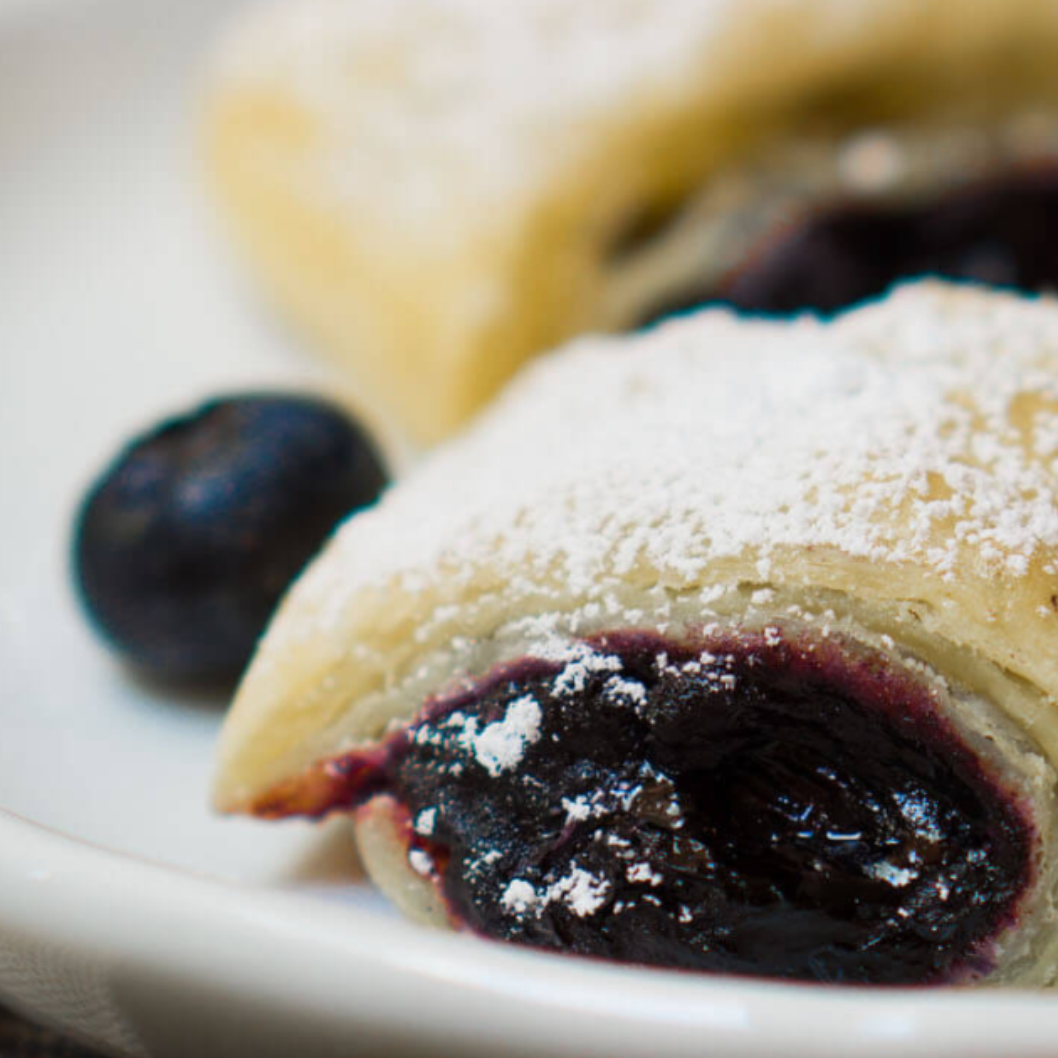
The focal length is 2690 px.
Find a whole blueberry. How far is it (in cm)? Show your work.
Position in the image: (215, 526)
Endpoints: (103, 635), (336, 410)
Size in the image = sqrt((336 - 103)**2 + (635 - 410)**2) = 324 px
Physical size ~ 1.7 cm
Depth = focal length * physical size / size in the image = 2690 * 1.7 / 324 = 14.1 cm
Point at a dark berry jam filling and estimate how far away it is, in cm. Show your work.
Position in the image: (709, 813)
Endpoints: (329, 764), (1030, 855)
Size in the image = sqrt((1030 - 329)**2 + (855 - 764)**2) = 707 px
Physical size ~ 3.1 cm
Depth = focal length * physical size / size in the image = 2690 * 3.1 / 707 = 11.8 cm
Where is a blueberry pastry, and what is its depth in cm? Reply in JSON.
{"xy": [827, 645], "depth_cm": 11.7}
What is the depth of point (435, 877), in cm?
12.2
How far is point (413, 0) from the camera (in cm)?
18.0
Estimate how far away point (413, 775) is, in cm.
12.4
